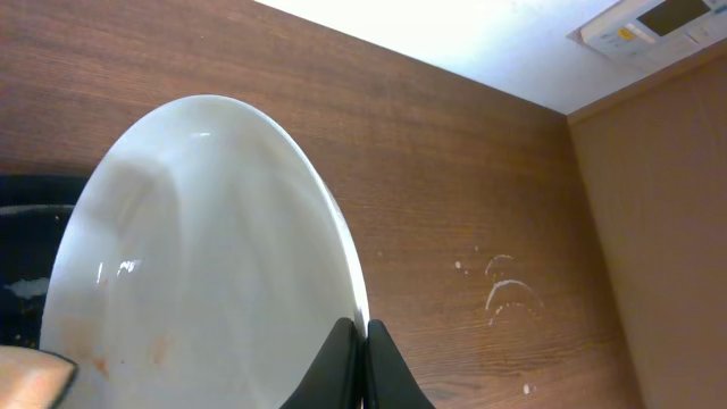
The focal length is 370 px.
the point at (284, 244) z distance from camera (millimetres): 130
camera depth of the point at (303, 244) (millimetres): 126
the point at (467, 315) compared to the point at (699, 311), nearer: point at (467, 315)
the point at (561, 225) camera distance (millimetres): 602
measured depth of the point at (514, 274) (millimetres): 498
